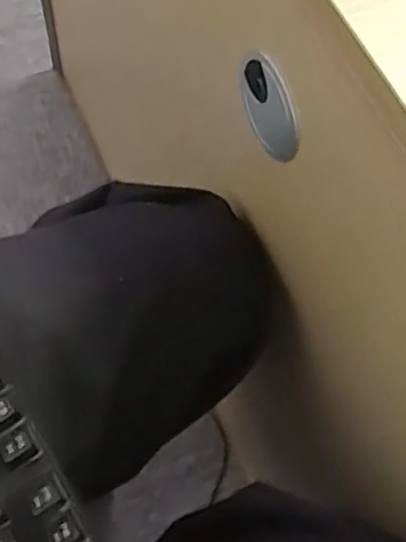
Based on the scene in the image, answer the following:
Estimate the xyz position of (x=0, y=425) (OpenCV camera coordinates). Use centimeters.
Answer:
(-10.4, 7.8, 37.2)

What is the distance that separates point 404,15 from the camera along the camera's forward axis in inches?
10.59

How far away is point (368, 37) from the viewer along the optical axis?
26.3 centimetres

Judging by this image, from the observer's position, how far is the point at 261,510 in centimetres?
45.2

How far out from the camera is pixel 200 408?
0.506 meters

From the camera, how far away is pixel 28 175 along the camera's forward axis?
1078mm

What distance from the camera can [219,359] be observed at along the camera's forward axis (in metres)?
0.468

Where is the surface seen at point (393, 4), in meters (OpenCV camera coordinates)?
(0.077, -0.108, 0.271)

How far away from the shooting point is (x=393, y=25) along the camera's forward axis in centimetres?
26.6

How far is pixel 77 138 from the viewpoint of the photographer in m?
1.085

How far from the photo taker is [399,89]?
253 mm
